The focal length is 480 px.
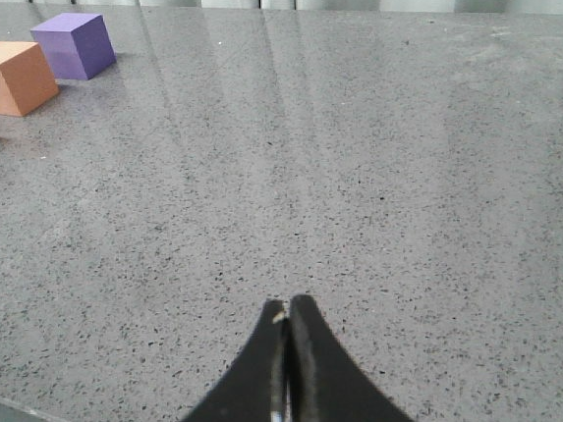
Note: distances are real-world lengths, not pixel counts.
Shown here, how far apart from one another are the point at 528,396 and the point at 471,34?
1.562 feet

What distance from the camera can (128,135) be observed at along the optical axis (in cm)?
47.6

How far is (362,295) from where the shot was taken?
11.62 inches

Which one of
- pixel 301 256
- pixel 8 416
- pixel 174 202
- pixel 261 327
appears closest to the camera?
pixel 261 327

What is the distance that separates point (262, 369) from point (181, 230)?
28.6 cm

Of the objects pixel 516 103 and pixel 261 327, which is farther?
pixel 516 103

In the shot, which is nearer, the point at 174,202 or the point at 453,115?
the point at 174,202

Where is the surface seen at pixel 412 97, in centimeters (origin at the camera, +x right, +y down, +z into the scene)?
(13.1, -11.3, 48.2)

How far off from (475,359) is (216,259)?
6.71 inches

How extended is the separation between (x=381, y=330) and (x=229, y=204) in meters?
0.158

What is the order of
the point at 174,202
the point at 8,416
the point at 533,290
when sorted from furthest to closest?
the point at 174,202 → the point at 533,290 → the point at 8,416

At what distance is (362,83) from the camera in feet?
1.690

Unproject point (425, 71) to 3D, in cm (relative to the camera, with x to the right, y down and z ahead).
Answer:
(15.7, -15.2, 52.3)

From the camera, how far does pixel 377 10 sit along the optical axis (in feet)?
2.290

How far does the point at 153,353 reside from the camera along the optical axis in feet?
0.913

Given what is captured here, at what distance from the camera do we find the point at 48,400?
0.861ft

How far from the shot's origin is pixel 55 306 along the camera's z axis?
1.027 feet

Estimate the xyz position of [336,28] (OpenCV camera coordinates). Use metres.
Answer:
(0.074, -0.244, 0.647)

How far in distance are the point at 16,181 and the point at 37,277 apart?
0.139 meters

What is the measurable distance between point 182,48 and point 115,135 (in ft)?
0.719

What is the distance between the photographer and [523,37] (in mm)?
565

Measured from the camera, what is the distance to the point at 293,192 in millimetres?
380
